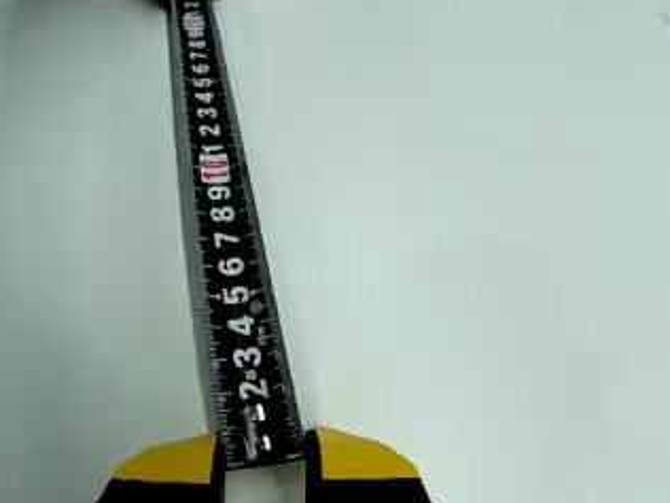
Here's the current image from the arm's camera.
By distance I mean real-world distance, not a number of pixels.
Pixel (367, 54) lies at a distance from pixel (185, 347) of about 6 inches.
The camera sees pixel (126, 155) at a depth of 6 inches.
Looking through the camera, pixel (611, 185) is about 7 inches away.
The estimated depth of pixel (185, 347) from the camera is 5 inches.
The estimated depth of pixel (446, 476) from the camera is 5 inches.
